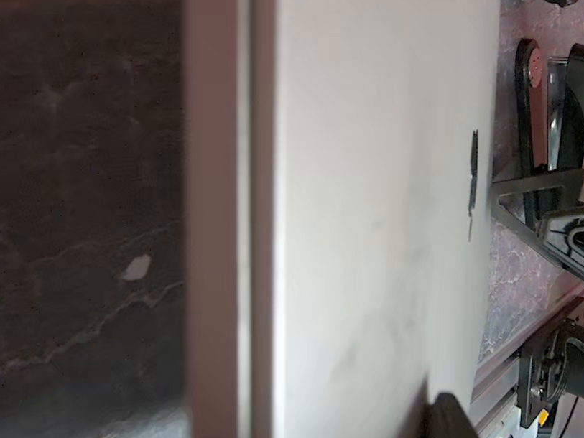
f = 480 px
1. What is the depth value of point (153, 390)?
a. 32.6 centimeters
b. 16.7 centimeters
b
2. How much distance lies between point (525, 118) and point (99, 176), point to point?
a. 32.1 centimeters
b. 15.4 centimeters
a
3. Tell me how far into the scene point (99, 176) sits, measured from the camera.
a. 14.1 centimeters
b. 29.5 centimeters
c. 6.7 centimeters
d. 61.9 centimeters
a
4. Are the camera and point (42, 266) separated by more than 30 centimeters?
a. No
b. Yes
a
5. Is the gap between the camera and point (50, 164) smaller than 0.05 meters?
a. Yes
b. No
b
